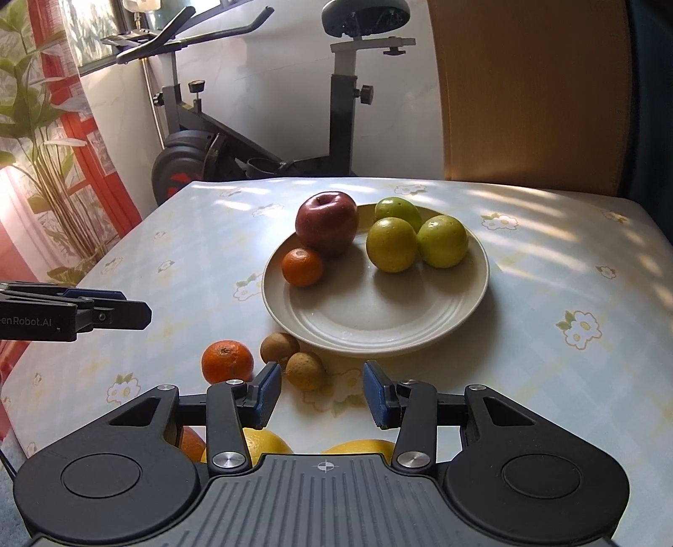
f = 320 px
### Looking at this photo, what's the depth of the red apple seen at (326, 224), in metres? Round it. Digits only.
0.28

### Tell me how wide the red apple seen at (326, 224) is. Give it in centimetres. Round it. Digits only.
6

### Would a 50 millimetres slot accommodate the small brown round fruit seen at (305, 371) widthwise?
Yes

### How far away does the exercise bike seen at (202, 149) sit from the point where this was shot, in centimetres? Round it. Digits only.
90

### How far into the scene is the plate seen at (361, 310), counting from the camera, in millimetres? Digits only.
259

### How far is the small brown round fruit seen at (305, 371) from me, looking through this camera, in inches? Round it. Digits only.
8

